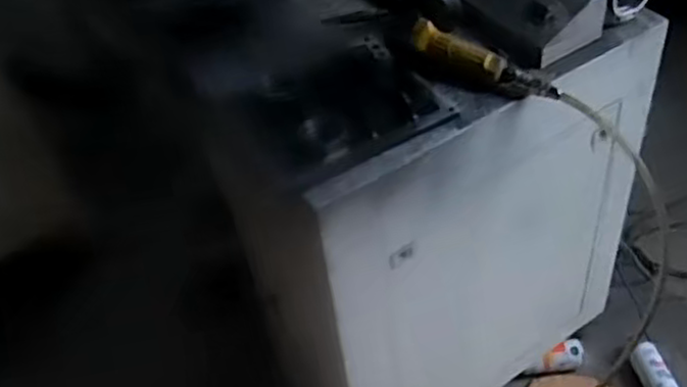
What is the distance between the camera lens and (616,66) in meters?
1.028

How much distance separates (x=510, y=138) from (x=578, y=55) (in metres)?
0.149

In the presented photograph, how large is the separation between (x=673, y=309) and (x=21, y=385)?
1498mm

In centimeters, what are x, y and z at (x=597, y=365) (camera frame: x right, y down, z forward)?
(51.9, 35.1, 147.9)

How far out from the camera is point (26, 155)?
176.4 cm

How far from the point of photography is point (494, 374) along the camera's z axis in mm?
1314

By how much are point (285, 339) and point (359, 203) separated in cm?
48.9

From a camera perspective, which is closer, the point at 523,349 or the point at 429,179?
the point at 429,179

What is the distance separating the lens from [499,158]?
1.007 meters

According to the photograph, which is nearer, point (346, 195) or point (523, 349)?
point (346, 195)

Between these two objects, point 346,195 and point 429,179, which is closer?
point 346,195

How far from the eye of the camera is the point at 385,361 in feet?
3.528

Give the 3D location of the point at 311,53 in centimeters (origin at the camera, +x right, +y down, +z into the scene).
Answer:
(-3.9, -19.5, 108.0)

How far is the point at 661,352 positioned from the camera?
4.728 ft

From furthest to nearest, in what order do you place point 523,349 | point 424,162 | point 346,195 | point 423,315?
point 523,349, point 423,315, point 424,162, point 346,195

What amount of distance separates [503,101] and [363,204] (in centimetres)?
22.0

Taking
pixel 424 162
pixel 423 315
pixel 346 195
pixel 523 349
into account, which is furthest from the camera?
pixel 523 349

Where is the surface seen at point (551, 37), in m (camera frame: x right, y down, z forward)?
(0.274, -0.205, 0.963)

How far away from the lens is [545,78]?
3.022 feet

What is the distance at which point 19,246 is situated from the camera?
1.830 m

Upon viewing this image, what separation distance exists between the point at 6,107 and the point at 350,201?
110.2 cm

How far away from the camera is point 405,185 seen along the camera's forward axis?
929 mm

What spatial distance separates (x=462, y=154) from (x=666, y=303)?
31.17 inches
